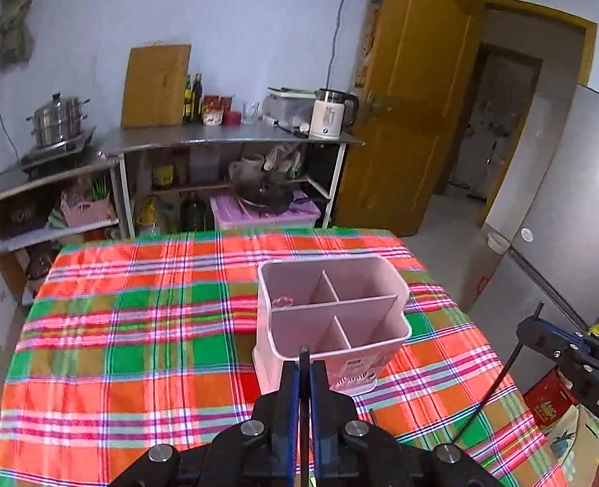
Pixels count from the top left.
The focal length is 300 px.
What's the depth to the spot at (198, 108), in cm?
It's roughly 137.1 cm from the lens.
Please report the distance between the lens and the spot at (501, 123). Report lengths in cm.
I'd say 298.1 cm.
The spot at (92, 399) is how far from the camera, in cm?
The camera is 25.0 cm from the spot at (92, 399).
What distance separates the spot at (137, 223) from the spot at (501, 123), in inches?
Somewhere around 160.1 in.
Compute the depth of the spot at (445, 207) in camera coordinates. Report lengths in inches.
116.4 in, roughly.
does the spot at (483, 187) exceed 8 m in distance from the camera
no
